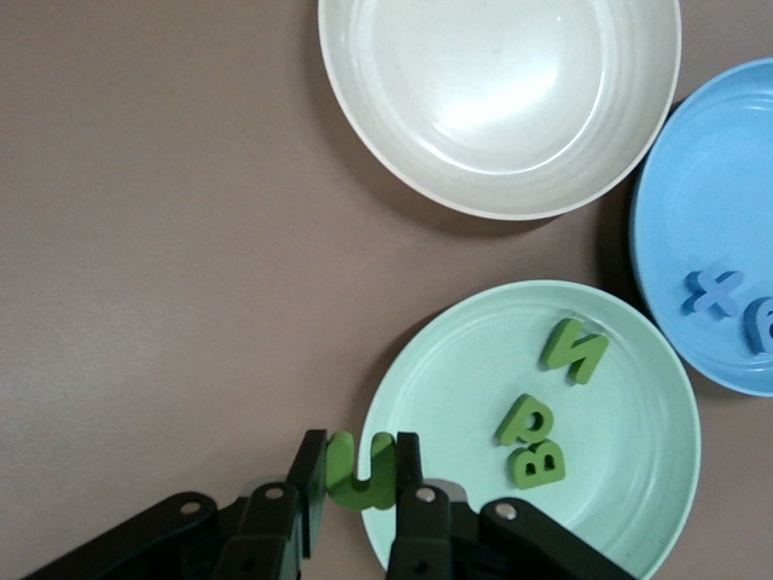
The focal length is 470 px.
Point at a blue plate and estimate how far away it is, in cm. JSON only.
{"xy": [702, 218], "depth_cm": 29.1}
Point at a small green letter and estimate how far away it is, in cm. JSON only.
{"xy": [583, 353], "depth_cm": 26.9}
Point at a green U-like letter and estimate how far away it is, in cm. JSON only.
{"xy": [350, 492], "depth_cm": 14.7}
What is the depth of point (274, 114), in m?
0.25
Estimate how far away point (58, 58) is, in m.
0.23
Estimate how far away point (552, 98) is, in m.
0.27
